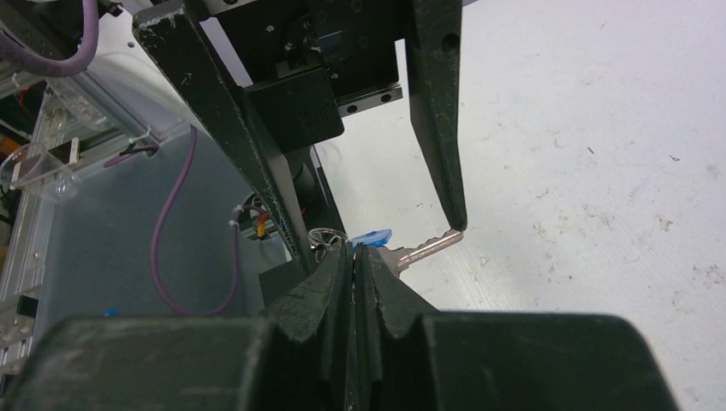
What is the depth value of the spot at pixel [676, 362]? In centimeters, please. 35.6 cm
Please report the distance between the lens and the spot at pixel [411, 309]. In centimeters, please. 8.2 cm
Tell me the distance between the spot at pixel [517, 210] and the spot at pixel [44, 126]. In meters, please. 1.019 m
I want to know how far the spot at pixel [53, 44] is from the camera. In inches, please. 14.3 in
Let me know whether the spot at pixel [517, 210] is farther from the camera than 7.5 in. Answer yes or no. yes
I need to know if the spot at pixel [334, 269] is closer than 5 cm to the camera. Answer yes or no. no
